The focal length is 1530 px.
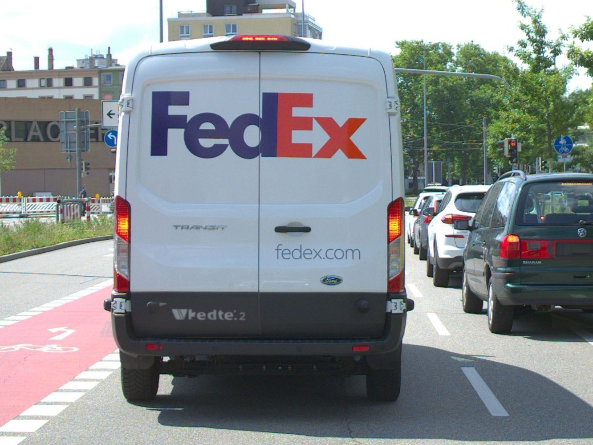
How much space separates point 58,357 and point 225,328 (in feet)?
14.3

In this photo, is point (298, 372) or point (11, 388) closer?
point (298, 372)

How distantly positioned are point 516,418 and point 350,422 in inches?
45.7

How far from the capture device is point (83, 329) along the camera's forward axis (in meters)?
16.9

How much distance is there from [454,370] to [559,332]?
3.80m

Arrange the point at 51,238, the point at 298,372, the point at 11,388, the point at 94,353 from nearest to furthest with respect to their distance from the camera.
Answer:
the point at 298,372, the point at 11,388, the point at 94,353, the point at 51,238

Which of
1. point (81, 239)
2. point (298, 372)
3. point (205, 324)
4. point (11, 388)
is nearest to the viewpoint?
point (205, 324)

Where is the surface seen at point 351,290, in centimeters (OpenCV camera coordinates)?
(36, 44, 984)

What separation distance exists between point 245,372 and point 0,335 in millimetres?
5909

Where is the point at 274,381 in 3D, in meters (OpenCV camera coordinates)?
(-0.16, 1.13, 10.95)

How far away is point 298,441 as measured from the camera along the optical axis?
945cm

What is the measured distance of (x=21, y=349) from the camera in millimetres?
14694

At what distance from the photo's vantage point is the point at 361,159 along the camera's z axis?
9.92 meters

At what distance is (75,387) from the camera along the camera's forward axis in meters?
11.9

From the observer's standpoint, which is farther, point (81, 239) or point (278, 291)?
point (81, 239)

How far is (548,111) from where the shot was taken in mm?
37915

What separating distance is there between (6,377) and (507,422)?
4.36 m

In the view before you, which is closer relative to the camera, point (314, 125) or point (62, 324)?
point (314, 125)

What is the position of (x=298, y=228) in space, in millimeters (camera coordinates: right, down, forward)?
(13, 37, 10024)

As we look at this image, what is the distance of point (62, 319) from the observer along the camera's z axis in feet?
59.4

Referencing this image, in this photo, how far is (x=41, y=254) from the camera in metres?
33.9

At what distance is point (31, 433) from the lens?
31.8ft

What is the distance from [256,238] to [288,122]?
30.8 inches
